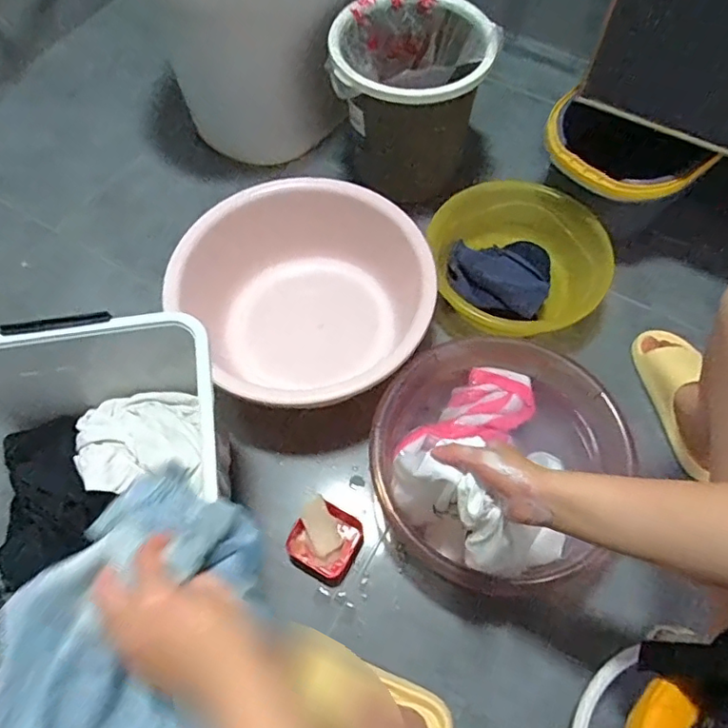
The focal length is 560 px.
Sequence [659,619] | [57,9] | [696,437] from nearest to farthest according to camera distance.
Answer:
[659,619], [696,437], [57,9]

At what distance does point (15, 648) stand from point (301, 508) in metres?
0.404

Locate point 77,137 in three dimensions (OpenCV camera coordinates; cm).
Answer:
(-66.1, -52.3, 129.6)

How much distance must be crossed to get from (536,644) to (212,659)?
52.7cm

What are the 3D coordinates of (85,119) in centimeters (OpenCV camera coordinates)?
(-64.2, -56.4, 129.4)

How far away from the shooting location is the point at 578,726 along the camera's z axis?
0.627m

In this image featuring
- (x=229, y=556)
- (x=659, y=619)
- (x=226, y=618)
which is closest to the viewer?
(x=226, y=618)

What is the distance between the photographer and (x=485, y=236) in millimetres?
1001

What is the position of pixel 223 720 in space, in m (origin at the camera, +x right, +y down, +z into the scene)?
(-0.082, 0.208, 0.328)

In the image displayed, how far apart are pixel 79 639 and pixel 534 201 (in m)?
0.881

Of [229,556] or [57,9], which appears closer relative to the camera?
[229,556]

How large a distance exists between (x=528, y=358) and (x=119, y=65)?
1.148 metres

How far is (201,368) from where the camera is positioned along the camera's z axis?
59.2 centimetres

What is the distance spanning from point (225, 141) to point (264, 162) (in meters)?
0.085

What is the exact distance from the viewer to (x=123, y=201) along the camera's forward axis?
1.048 metres

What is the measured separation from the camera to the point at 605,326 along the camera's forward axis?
948 mm

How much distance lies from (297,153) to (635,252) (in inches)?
26.79

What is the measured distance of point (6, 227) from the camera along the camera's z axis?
1.031 metres

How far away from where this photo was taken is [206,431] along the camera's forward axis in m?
0.565

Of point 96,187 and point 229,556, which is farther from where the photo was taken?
point 96,187

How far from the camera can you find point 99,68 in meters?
1.270

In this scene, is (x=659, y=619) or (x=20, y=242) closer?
(x=659, y=619)

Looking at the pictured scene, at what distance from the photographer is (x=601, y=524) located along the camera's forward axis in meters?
0.463
